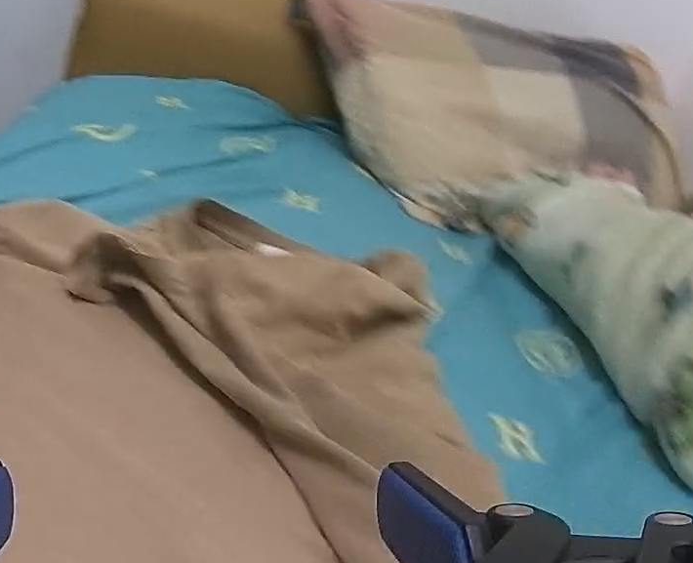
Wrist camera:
Which is nearer to the camera, would you say: the point at (85, 202) or the point at (2, 47)?

point at (85, 202)

Would you say the point at (631, 34) sits under 300 centimeters away from the camera? True or false?

true

The point at (667, 188) closer than 210 centimeters to the lens? True or false?

true

Depth reading at the point at (297, 259) (centimeters)? Leave out the unit.

52.2

Give me the depth of the point at (372, 357). I need it in centimeters. Leave out the unit.

49.2

How far is the point at (357, 158) from where the picture was taken (centimeters)? Leave out the unit.

99.5

